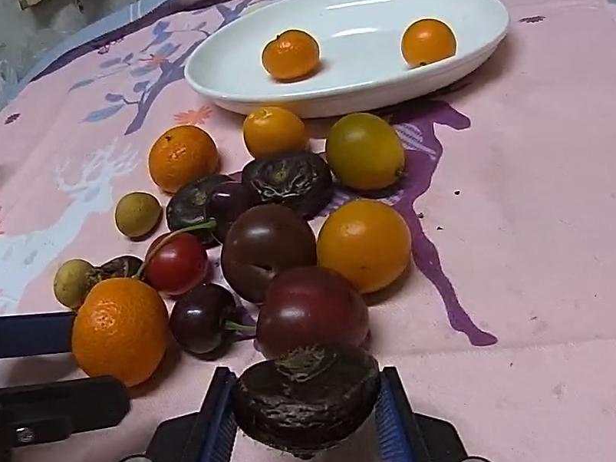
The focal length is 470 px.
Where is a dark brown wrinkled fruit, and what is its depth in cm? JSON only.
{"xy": [302, 402], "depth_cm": 10.2}
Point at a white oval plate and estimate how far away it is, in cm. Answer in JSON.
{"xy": [357, 24], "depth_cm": 39.7}
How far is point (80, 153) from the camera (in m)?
0.375
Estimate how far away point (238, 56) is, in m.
0.394
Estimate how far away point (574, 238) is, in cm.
18.1
